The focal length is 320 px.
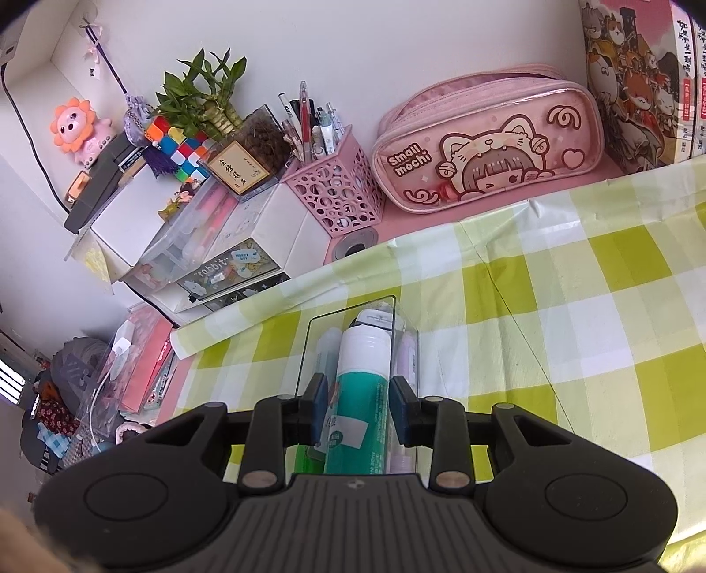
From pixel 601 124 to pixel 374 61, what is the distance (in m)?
0.232

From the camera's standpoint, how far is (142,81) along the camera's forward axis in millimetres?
278

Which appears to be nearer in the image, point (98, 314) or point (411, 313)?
point (411, 313)

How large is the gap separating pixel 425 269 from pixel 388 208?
0.413 ft

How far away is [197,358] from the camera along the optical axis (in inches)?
16.02

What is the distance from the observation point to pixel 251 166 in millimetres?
319

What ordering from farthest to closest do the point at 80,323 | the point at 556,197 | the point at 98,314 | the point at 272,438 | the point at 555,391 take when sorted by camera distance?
the point at 80,323 → the point at 98,314 → the point at 556,197 → the point at 555,391 → the point at 272,438

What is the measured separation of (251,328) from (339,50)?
32.8 centimetres

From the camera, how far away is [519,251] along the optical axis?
23.7 centimetres

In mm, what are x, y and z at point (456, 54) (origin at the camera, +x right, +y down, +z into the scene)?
(102, -254, 248)

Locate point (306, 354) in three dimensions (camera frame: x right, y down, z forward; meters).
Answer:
(-0.045, 0.045, 0.299)

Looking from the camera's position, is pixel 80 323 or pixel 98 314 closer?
pixel 98 314

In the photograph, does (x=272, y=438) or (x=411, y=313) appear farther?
(x=411, y=313)

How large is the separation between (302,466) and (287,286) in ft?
0.580

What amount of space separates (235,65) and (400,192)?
0.222 m

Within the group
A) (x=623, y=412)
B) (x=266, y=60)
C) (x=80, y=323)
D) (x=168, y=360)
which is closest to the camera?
(x=623, y=412)

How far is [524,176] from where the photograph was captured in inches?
10.01

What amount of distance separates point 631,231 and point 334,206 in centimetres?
29.9

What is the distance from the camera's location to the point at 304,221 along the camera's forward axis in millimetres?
358

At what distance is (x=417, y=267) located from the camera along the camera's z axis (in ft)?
0.931

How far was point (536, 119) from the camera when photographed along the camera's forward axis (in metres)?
0.212

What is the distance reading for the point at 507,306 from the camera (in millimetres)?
218

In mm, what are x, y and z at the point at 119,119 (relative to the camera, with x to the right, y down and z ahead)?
(-315, -249, 300)
